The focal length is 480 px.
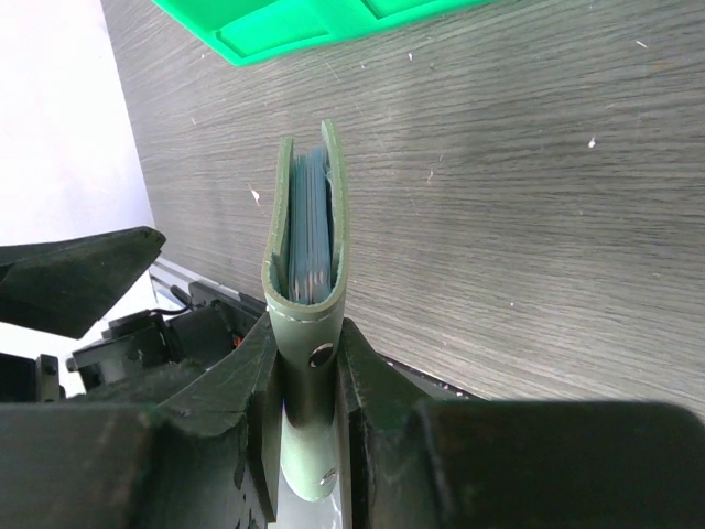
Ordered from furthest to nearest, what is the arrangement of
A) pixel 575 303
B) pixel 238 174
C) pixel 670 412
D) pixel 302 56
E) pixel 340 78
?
pixel 238 174 → pixel 302 56 → pixel 340 78 → pixel 575 303 → pixel 670 412

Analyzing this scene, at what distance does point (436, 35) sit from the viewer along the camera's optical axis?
21.3cm

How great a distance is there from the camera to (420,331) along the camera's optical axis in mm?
276

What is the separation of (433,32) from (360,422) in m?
0.190

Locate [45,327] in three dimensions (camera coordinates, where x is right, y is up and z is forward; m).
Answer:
(-0.147, -0.030, 0.216)

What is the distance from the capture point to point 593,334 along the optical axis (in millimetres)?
195

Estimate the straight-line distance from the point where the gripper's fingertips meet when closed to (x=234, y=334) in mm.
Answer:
351

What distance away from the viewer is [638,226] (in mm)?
171

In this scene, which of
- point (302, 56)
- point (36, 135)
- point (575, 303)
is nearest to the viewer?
point (575, 303)

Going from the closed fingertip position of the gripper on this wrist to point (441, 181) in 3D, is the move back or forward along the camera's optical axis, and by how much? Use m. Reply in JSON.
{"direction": "forward", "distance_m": 0.085}

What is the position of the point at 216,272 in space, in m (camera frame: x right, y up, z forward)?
(-0.149, -0.009, 0.510)

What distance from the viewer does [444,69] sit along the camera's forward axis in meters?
0.214

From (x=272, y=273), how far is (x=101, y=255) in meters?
0.139

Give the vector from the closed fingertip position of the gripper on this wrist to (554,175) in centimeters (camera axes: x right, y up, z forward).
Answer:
(9.1, 5.4, 4.1)

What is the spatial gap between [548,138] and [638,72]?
0.036 meters

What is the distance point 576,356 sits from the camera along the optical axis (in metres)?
0.204

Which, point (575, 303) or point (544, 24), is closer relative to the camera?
point (544, 24)

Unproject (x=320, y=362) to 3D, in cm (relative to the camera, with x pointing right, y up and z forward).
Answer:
(-0.8, -2.2, 10.9)

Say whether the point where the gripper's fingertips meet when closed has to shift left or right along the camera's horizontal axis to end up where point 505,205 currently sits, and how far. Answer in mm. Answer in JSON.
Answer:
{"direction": "right", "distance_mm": 79}

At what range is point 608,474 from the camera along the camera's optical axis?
32 mm

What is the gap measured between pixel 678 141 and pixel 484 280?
0.096 metres

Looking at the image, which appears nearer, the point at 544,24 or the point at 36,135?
the point at 544,24

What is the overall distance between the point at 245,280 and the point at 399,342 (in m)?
0.210

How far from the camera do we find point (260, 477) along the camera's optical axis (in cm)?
9.7

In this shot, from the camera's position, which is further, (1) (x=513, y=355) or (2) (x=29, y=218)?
(2) (x=29, y=218)

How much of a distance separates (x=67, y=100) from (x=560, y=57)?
0.655 meters

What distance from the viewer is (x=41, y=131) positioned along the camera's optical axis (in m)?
0.604
